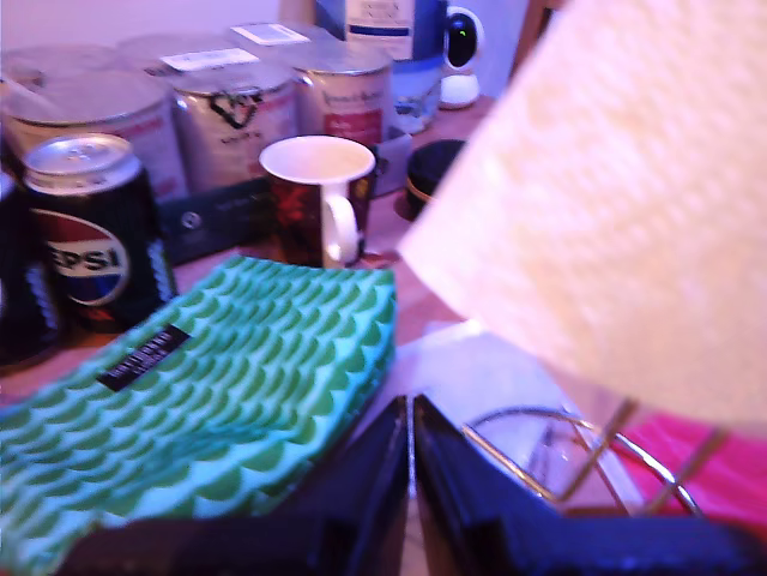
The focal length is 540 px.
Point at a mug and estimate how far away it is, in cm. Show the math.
Location: (320, 174)
Edge pixels: (276, 201), (368, 201)
Span in the image = 368 − 276 = 92 px
True span ≈ 6.6 cm
Depth = focal length × true span ÷ span in the image = 540 × 6.6 ÷ 92 = 38.7 cm
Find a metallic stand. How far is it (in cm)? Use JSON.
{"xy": [690, 465], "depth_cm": 28.9}
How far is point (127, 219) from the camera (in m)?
0.311
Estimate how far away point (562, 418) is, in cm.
31.2
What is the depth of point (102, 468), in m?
0.250
